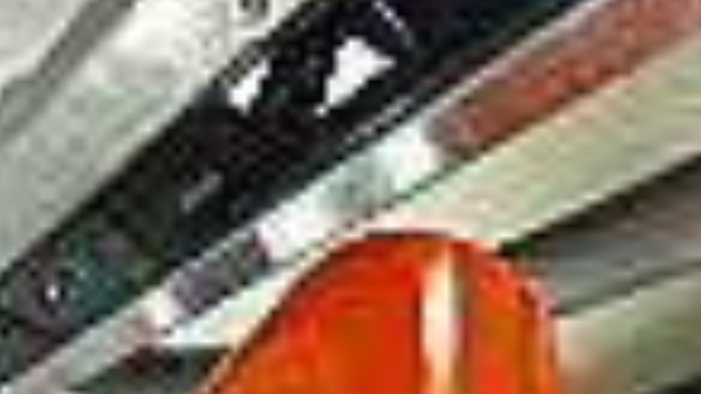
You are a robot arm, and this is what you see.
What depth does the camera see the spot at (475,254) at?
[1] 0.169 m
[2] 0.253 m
1
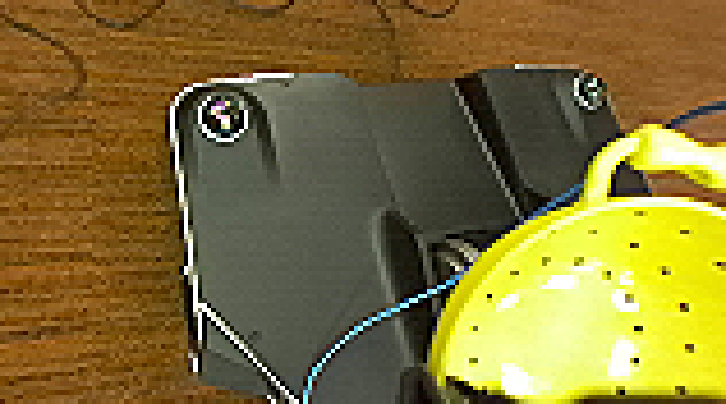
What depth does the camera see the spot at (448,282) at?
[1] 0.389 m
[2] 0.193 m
1
